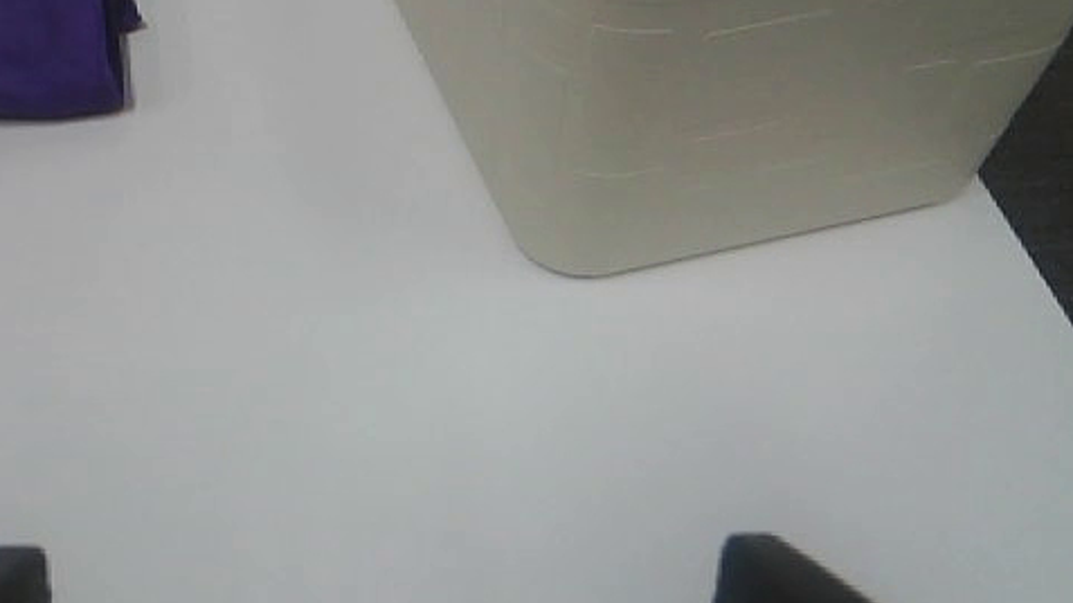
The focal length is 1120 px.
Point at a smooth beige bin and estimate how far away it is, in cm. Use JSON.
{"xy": [714, 55], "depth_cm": 37.0}
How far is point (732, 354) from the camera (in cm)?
43.4
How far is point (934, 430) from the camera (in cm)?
41.1
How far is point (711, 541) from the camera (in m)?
0.383
